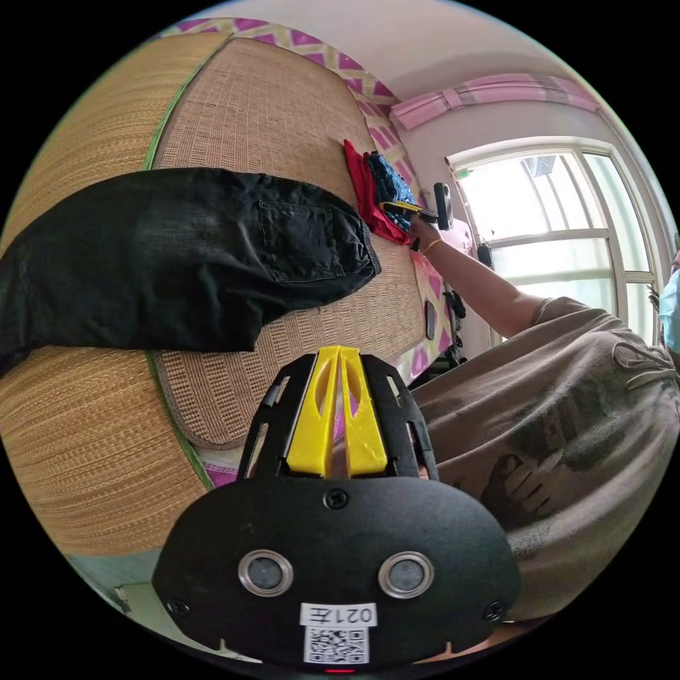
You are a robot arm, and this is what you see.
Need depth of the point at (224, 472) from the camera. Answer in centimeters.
Roughly 28.7 centimeters.

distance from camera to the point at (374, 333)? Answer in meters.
Roughly 0.641 meters.

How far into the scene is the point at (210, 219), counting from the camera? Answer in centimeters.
Roughly 27.2 centimeters.

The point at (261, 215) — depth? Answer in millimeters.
Roughly 334 millimeters.

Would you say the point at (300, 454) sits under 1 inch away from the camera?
No.

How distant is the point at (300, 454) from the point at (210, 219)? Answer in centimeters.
Roughly 40.6 centimeters.

